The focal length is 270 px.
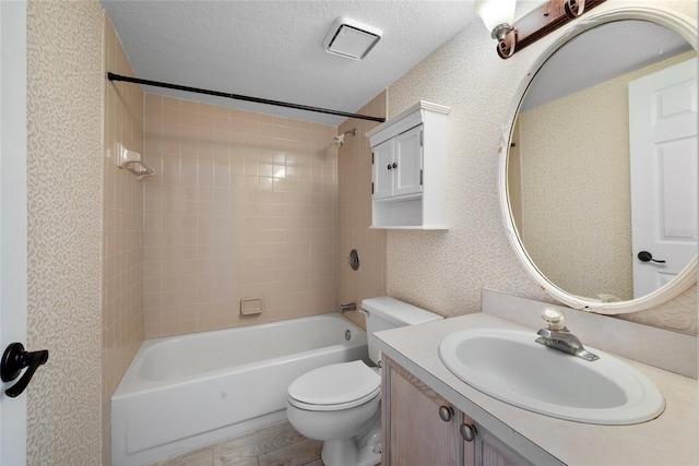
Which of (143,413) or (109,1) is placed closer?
(109,1)

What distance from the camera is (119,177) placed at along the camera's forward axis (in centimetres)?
153

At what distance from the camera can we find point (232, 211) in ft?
7.63

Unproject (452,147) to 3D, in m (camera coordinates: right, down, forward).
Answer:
(0.53, -0.44, 1.41)

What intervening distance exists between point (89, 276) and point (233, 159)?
1.44m

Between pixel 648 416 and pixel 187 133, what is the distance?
275 cm

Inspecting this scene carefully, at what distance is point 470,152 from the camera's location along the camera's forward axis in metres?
1.31

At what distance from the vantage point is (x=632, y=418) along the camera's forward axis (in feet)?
1.71

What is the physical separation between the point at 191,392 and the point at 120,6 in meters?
1.95

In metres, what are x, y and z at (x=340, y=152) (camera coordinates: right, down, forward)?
(-0.09, -0.78, 2.66)

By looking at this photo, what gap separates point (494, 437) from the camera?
1.90ft

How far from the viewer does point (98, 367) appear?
123 centimetres

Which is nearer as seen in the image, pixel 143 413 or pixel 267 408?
pixel 143 413

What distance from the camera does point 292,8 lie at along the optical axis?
4.07 ft

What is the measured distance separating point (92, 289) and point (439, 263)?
162 cm

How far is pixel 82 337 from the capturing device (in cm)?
107

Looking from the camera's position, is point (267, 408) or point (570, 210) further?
point (267, 408)

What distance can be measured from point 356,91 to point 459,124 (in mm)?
949

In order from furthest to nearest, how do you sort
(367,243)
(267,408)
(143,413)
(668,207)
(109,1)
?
1. (367,243)
2. (267,408)
3. (143,413)
4. (109,1)
5. (668,207)

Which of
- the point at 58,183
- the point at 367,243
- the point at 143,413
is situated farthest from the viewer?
the point at 367,243

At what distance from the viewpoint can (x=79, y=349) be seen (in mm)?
1041

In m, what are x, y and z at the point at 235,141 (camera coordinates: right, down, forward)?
(-0.97, -0.78, 2.33)

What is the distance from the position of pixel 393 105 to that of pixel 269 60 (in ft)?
2.76
